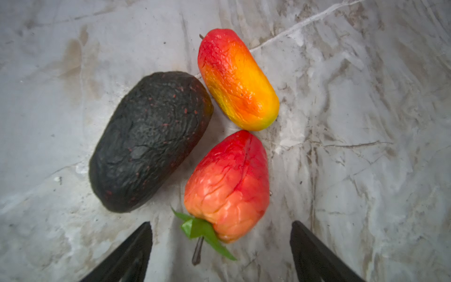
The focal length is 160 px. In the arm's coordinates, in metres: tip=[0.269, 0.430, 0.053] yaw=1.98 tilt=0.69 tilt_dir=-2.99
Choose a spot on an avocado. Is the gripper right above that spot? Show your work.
Avocado: at (148, 141)
Going straight down, the gripper lands at: (219, 229)
Error right in the picture ≈ -0.040 m
Error up in the picture ≈ 0.046 m
Picture right, in the arm's axes = (cos(yaw), sin(yaw)) = (cos(1.98), sin(1.98)) = (-0.398, 0.917)
Picture up, in the arm's axes = (-sin(yaw), cos(yaw)) = (-0.917, -0.398)
Move = error right * picture right + error up * picture up = -0.040 * (-0.398, 0.917) + 0.046 * (-0.917, -0.398) = (-0.026, -0.055) m
Target = tip + move = (0.269, 0.430) + (-0.026, -0.055) = (0.243, 0.375) m
Distance to move = sqrt((-0.026)^2 + (-0.055)^2) = 0.061 m
Lined up (within 0.02 m)? 0.061 >= 0.02, so no
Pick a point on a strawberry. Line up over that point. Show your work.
Strawberry: at (227, 186)
Going straight down, the gripper lands at: (219, 229)
Error right in the picture ≈ 0.002 m
Error up in the picture ≈ 0.024 m
Picture right, in the arm's axes = (cos(yaw), sin(yaw)) = (cos(1.98), sin(1.98)) = (-0.398, 0.917)
Picture up, in the arm's axes = (-sin(yaw), cos(yaw)) = (-0.917, -0.398)
Move = error right * picture right + error up * picture up = 0.002 * (-0.398, 0.917) + 0.024 * (-0.917, -0.398) = (-0.023, -0.008) m
Target = tip + move = (0.269, 0.430) + (-0.023, -0.008) = (0.246, 0.422) m
Distance to move = sqrt((-0.023)^2 + (-0.008)^2) = 0.024 m
Lined up to begin with (within 0.02 m)? 0.024 >= 0.02, so no
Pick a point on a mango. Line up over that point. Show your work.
Mango: at (236, 78)
Going straight down, the gripper lands at: (219, 229)
Error right in the picture ≈ 0.011 m
Error up in the picture ≈ 0.091 m
Picture right, in the arm's axes = (cos(yaw), sin(yaw)) = (cos(1.98), sin(1.98)) = (-0.398, 0.917)
Picture up, in the arm's axes = (-sin(yaw), cos(yaw)) = (-0.917, -0.398)
Move = error right * picture right + error up * picture up = 0.011 * (-0.398, 0.917) + 0.091 * (-0.917, -0.398) = (-0.088, -0.026) m
Target = tip + move = (0.269, 0.430) + (-0.088, -0.026) = (0.181, 0.404) m
Distance to move = sqrt((-0.088)^2 + (-0.026)^2) = 0.092 m
Lined up to begin with (within 0.02 m)? 0.092 >= 0.02, so no
